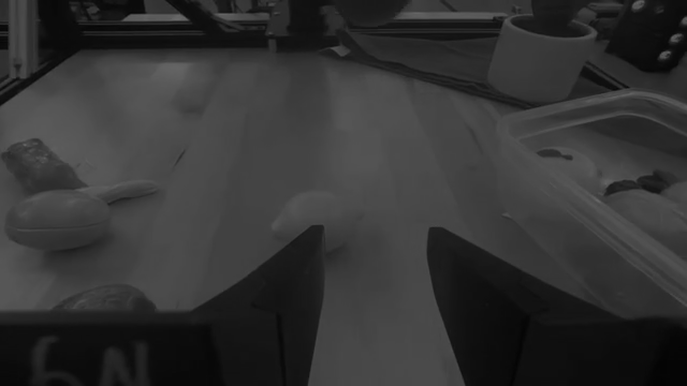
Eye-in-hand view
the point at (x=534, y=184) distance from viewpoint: 0.221 meters
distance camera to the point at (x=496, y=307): 0.067 meters
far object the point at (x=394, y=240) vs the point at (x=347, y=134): the point at (x=347, y=134)
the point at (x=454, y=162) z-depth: 0.325 meters
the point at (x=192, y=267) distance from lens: 0.233 meters
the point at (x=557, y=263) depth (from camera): 0.239 meters
